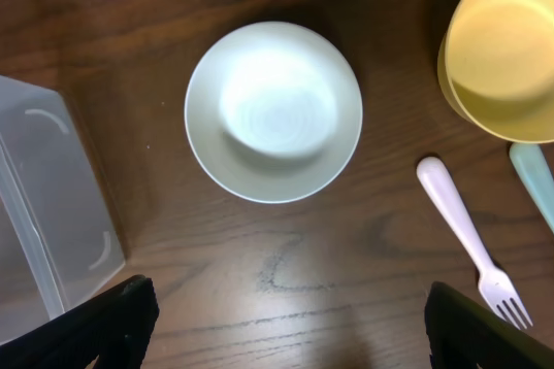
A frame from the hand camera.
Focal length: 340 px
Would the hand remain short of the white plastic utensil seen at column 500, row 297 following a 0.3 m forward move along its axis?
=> no
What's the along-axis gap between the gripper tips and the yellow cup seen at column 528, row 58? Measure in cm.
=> About 19.6 cm.
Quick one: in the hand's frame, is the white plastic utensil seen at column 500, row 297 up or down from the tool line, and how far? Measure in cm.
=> Shift 12.9 cm down.
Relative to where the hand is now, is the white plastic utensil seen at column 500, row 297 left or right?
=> Right, as far as I can tell.
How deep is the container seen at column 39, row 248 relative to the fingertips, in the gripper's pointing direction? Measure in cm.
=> 8.6 cm from the fingertips.
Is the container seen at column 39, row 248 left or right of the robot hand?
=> Confirmed: left.
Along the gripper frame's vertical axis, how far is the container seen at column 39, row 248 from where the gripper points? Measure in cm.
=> In gripper coordinates, the vertical correction needed to align with the container seen at column 39, row 248 is 4.3 cm down.
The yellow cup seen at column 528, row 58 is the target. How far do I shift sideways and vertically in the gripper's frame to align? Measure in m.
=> Move the gripper 0.181 m to the right and 0.054 m up.
